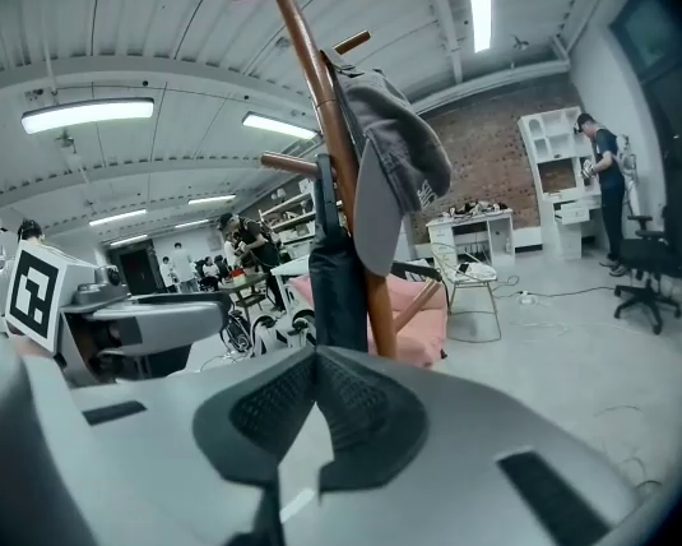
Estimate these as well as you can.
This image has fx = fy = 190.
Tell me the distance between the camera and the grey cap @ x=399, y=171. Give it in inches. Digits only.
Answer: 6.6
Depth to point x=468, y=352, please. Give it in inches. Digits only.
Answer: 48.7
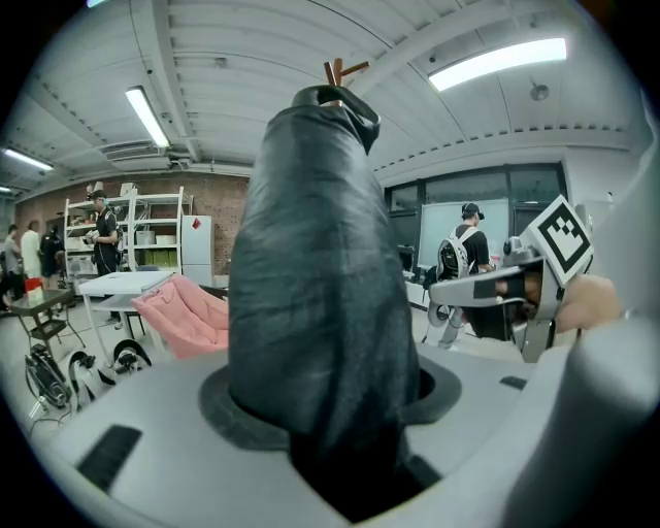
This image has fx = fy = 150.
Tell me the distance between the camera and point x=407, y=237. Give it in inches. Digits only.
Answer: 127.4
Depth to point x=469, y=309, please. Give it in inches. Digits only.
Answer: 5.4
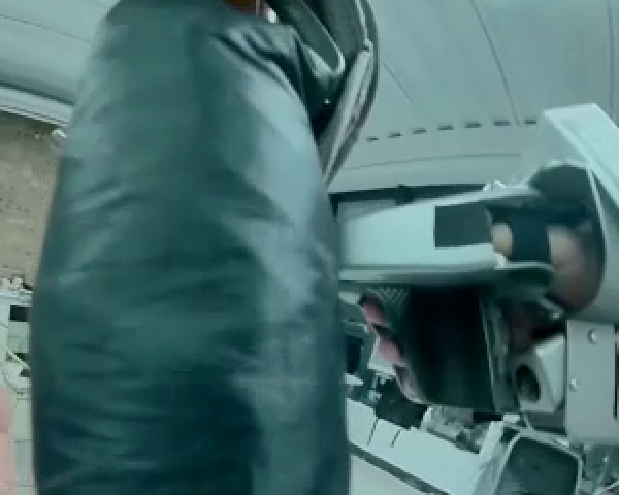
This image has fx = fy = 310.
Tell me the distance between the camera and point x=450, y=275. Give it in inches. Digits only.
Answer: 5.0
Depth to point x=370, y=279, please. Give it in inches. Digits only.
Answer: 5.5
